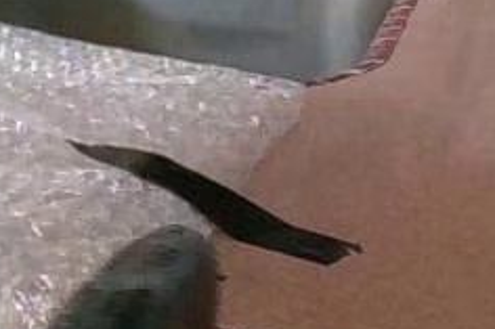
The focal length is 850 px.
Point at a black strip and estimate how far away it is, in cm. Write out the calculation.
Position in the image: (240, 216)
Edge pixels: (75, 140), (338, 261)
Apparent size = √((338 − 75)² + (261 − 140)²) = 289 px
Real size ≈ 9.3 cm
Distance from the camera = focal length × real size / apparent size = 850 × 9.3 / 289 = 27.4 cm
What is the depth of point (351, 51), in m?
0.644
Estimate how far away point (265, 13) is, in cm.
66.9
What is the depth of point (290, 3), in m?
0.660
